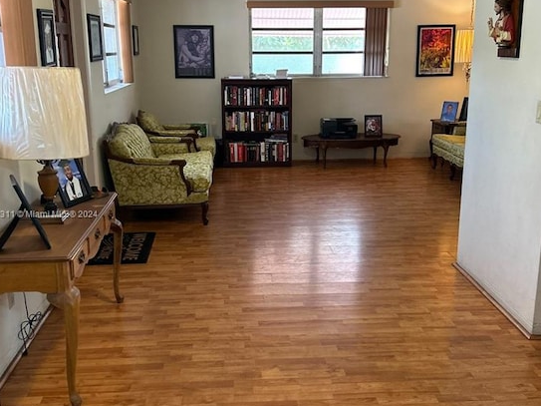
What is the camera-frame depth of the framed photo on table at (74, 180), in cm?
324.8
